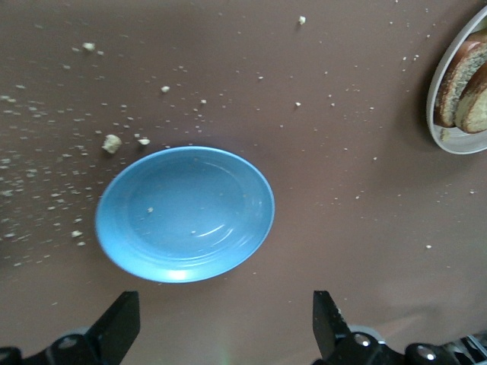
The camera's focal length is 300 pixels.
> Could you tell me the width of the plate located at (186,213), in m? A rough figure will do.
0.19 m.
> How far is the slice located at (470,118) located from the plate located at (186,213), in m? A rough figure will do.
0.35 m.
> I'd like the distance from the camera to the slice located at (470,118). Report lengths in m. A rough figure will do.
0.33 m.
